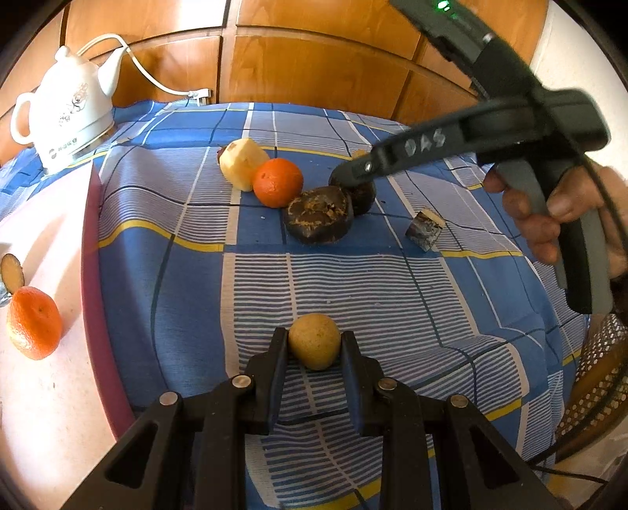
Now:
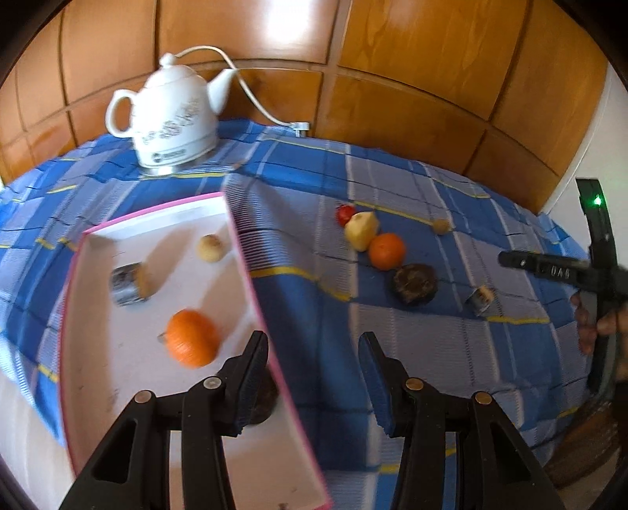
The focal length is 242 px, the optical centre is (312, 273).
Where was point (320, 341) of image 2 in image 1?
[156, 306]
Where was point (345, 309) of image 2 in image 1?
[213, 263]
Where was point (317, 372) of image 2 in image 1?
[158, 356]
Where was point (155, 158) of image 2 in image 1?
[51, 154]
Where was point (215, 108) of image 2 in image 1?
[105, 90]
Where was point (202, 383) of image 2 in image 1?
on the gripper
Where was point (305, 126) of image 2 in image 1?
[205, 93]
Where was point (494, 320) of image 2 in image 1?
[453, 256]
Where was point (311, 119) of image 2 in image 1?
[213, 86]
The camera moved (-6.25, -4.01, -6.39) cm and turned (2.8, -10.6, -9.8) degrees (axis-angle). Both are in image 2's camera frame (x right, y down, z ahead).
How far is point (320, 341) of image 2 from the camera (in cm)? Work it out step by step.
In image 1: (156, 306)
Lens distortion: too large to triangulate
Depth by eye ≈ 17.2 cm
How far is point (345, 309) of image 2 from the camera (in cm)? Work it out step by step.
In image 1: (213, 263)
Lens distortion: small
With the camera's turn undone = (213, 263) rotated by (-2.8, 10.6, 9.8) degrees = (264, 263)
Disparity in x = 264 − 345 = -81 px
Pixels from centre = 264 − 312 = -48 px
Depth = (focal length × move right − pixels from centre × move ahead) / disparity = (242 × (-6.25) − (-48) × (-6.39)) / (-81) = (-1512.5 − 306.72) / (-81) = -1819.22 / (-81) = 22.5 cm
